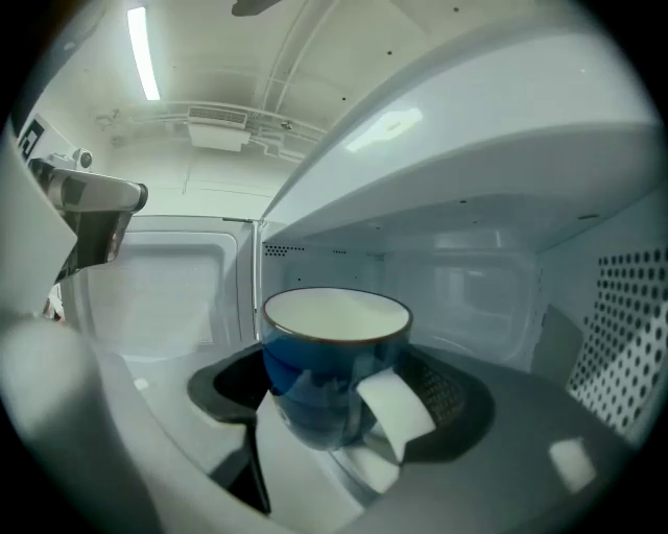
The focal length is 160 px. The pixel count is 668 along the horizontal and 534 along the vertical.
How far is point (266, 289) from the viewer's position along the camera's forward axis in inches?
8.82

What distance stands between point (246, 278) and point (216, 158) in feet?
11.842

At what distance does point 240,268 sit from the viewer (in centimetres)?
21.2

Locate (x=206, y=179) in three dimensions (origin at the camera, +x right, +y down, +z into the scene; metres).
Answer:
(-2.367, -1.598, 2.226)

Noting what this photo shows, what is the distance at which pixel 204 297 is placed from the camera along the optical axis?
19.1 cm

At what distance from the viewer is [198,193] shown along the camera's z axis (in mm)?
2193

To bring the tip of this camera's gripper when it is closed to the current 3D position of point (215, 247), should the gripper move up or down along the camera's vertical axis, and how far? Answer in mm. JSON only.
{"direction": "up", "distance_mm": 79}

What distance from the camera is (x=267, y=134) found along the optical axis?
2.126m

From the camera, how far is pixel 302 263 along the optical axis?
0.258 m

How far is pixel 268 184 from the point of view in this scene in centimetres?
282.3

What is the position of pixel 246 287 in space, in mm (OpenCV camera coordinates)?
(-131, 32, 219)

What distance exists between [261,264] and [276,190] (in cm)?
327.6

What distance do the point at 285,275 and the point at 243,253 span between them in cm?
7.1

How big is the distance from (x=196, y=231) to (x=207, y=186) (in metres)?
3.305

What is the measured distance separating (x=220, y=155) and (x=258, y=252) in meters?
3.612

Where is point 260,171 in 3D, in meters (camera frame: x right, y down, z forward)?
(-1.472, -1.893, 2.711)

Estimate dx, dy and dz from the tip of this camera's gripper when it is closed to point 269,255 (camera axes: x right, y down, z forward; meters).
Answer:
(-0.087, -0.069, 0.115)

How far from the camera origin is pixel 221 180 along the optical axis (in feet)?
7.792

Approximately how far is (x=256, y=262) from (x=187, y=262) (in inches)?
4.01

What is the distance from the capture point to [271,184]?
112.23 inches

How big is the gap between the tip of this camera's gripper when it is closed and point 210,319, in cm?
20.4
